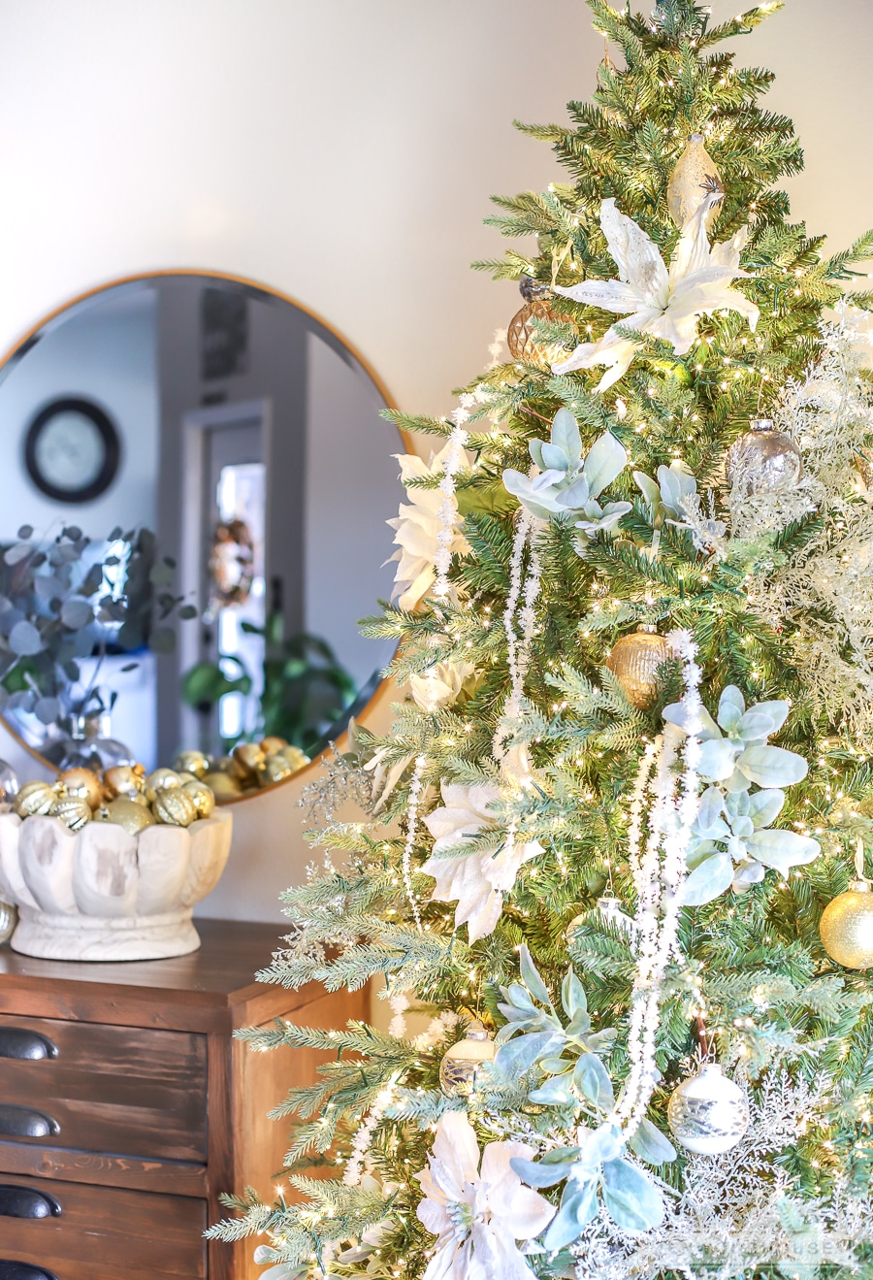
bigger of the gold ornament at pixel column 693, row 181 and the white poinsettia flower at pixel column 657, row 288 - The white poinsettia flower.
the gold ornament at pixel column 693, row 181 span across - 0.06 m.
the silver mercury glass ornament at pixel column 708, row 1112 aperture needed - 0.08 m.
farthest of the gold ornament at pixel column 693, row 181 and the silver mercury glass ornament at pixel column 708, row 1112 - The gold ornament.
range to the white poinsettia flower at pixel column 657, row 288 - 1.68 m.
